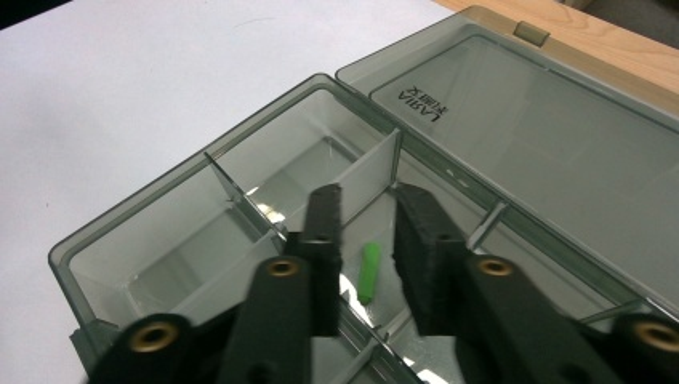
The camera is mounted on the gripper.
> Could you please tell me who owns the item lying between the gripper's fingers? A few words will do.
Can't tell from the photo.
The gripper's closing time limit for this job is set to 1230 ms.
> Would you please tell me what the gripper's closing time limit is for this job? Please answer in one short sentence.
The gripper's closing time limit is 1230 ms.
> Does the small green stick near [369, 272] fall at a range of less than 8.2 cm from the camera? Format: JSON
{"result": false}
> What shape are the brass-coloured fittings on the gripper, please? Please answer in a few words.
Round, like rings.
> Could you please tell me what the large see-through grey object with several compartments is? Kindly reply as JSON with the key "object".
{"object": "plastic compartment box"}
